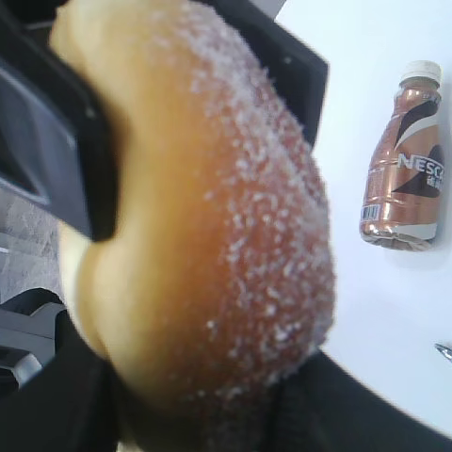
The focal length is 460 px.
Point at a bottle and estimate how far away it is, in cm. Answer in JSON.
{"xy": [399, 214], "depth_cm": 36.6}
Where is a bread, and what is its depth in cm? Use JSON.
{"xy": [204, 301], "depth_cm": 7.1}
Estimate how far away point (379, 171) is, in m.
0.387
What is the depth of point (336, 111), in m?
0.543
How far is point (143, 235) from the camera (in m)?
0.071
